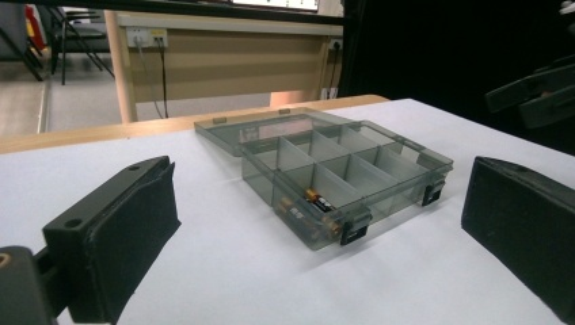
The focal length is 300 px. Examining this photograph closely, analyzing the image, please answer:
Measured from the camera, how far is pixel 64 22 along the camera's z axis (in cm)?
273.5

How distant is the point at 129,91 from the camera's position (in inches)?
54.88

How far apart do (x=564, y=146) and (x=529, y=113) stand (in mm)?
685

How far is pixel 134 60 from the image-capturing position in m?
1.338

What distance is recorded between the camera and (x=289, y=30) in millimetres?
1630

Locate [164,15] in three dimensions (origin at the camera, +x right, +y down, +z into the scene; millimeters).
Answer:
(-548, -657, 1304)

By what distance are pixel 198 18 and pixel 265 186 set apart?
135.3cm

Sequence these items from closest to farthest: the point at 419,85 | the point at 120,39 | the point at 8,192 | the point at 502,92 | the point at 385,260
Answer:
1. the point at 385,260
2. the point at 8,192
3. the point at 502,92
4. the point at 419,85
5. the point at 120,39

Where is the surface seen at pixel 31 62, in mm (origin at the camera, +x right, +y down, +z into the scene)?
(-2355, -920, 2690)

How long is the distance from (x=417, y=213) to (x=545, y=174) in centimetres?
26.3

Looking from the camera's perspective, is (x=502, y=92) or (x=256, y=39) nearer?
(x=502, y=92)

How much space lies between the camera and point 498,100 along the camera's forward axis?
0.346 m

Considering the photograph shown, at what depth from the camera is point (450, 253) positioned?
255mm

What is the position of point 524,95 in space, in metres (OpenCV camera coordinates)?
(0.264, -0.075, 0.326)

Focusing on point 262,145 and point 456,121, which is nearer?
point 262,145

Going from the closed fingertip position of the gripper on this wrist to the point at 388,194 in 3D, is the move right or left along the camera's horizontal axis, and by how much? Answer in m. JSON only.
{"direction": "right", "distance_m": 0.080}

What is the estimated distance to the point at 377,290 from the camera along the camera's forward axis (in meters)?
0.214

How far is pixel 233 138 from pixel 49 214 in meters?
0.203

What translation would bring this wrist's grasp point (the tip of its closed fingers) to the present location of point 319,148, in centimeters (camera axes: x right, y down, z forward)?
(2.8, -1.9, 23.7)

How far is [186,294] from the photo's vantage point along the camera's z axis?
7.68 inches

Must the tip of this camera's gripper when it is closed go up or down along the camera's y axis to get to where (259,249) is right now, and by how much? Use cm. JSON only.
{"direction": "down", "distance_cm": 6.8}

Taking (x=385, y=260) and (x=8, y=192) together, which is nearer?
(x=385, y=260)

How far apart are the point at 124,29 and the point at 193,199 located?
131.1 cm

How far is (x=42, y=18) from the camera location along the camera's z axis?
9.214ft

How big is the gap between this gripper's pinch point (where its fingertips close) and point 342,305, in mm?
133

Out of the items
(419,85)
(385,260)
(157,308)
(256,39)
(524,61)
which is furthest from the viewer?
(256,39)

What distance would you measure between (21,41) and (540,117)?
11.742 ft
